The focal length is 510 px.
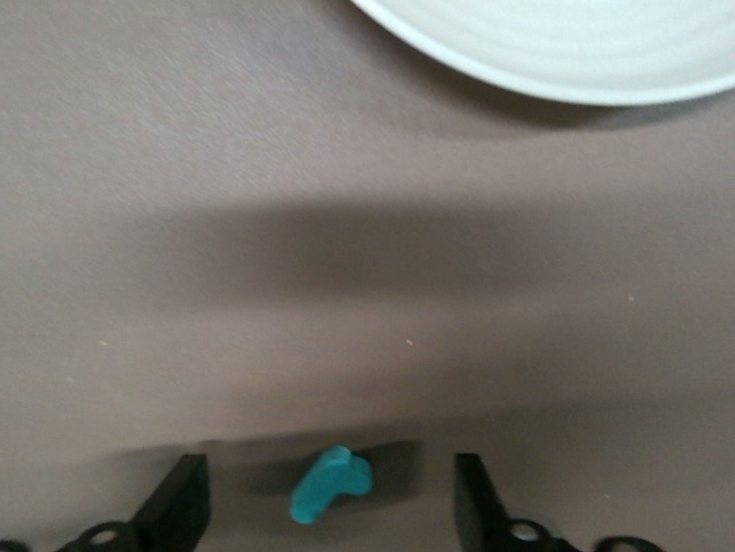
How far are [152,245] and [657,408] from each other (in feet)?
0.555

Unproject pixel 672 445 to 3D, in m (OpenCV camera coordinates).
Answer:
(0.105, 0.058, 0.173)

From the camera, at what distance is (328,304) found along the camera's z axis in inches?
5.99

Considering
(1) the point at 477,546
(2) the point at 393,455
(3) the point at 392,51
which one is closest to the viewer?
(1) the point at 477,546

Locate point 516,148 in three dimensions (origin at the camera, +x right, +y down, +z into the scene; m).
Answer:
(0.044, -0.037, 0.149)

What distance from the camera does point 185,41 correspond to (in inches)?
5.31

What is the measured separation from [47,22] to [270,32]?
0.057m

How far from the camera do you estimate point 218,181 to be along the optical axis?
0.143m

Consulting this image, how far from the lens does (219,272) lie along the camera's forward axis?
0.147m

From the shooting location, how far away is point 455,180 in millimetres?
149

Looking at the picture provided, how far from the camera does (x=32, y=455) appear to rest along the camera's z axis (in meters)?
0.153

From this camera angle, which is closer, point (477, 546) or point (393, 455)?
point (477, 546)

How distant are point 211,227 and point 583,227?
0.111 metres

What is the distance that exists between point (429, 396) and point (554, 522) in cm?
6.7

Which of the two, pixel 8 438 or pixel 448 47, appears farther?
pixel 8 438

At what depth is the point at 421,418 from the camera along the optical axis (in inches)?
6.39

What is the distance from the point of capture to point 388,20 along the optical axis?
118mm

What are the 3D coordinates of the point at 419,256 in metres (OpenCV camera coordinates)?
(0.016, -0.006, 0.152)

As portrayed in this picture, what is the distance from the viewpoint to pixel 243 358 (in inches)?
6.02

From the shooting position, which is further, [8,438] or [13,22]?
[8,438]

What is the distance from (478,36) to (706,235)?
0.318 feet

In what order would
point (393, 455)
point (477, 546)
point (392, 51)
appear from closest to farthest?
1. point (477, 546)
2. point (392, 51)
3. point (393, 455)
